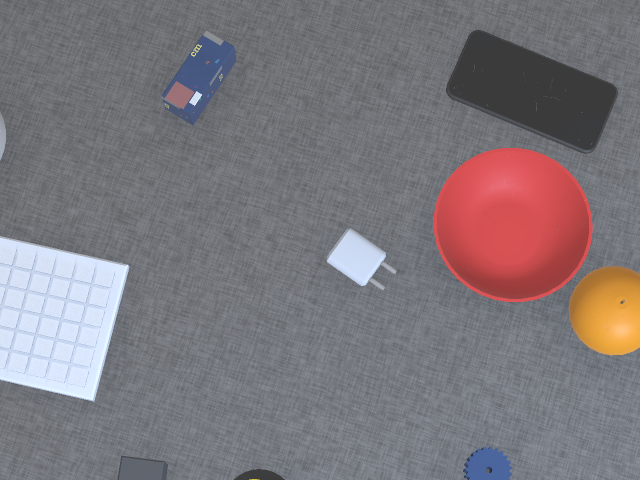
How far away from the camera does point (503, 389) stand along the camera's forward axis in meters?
1.42

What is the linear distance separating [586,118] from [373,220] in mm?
227

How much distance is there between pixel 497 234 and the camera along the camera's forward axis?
144.8 centimetres

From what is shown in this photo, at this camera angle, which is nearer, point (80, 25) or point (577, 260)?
point (577, 260)

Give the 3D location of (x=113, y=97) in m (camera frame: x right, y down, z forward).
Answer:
(-0.199, -0.138, 1.484)

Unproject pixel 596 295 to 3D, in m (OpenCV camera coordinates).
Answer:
(0.246, 0.049, 1.368)

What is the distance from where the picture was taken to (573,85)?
4.844 ft

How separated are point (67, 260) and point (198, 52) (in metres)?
0.23

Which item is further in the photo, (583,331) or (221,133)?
(221,133)

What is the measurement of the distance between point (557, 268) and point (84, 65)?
49.4 cm

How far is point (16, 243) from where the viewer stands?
1437 millimetres

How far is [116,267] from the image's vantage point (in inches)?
56.35

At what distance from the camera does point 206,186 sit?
1.46 metres

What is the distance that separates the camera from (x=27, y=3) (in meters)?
1.51

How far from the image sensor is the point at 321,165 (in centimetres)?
146.8

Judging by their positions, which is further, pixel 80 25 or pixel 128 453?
pixel 80 25

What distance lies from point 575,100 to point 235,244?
354 mm
